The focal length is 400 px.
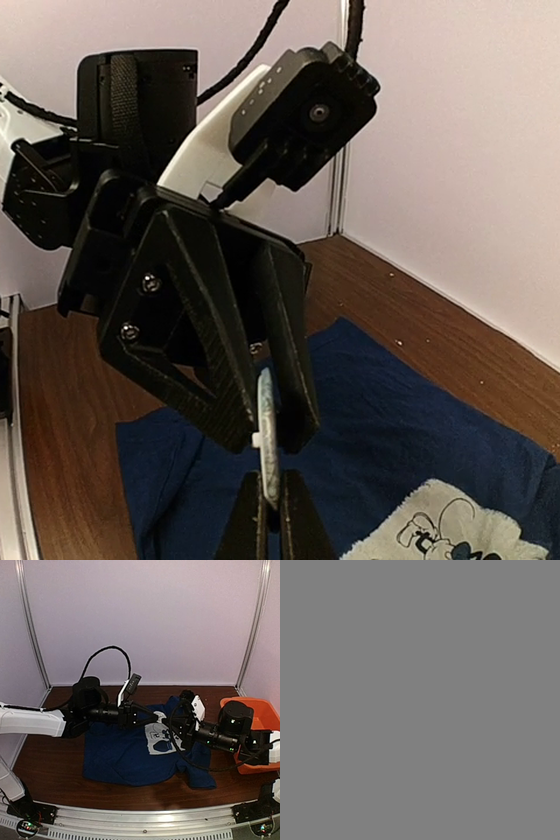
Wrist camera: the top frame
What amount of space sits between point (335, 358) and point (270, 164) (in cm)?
42.6

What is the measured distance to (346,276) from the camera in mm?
745

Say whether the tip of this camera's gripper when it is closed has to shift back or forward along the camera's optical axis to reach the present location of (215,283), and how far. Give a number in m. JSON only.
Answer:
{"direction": "forward", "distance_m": 0.026}

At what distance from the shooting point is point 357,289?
708mm

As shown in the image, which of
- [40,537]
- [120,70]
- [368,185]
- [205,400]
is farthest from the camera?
[368,185]

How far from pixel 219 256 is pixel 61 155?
17.7 cm

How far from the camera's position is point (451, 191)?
0.658 meters

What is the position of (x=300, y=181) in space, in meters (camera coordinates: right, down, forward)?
(0.008, -0.039, 0.153)

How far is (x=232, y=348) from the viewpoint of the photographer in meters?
0.105

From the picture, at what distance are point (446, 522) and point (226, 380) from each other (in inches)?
13.77

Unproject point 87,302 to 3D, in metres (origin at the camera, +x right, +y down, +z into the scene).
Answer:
(-0.082, 0.010, 0.154)

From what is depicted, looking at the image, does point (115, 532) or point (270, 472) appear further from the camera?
point (115, 532)

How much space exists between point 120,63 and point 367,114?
0.417 ft

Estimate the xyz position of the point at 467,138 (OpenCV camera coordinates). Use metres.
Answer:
(0.323, -0.242, 0.600)

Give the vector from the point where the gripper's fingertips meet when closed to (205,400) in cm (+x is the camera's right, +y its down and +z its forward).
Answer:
(-2.1, -2.0, 1.5)

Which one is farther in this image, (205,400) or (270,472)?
(205,400)

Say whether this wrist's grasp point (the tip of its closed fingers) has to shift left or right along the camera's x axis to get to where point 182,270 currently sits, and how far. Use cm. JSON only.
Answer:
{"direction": "left", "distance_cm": 3.0}

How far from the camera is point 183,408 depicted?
4.44 inches

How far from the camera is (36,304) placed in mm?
662

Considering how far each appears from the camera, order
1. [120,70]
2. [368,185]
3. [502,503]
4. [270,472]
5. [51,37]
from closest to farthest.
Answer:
[270,472], [120,70], [502,503], [51,37], [368,185]

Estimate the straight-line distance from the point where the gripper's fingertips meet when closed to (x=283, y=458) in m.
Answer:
0.326

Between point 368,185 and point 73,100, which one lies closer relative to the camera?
point 73,100

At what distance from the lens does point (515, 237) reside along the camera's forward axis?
0.567 m

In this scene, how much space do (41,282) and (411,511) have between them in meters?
0.697

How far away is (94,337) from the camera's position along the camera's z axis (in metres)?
0.552

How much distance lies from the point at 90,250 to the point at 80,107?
10.7 cm

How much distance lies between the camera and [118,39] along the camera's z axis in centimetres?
52.9
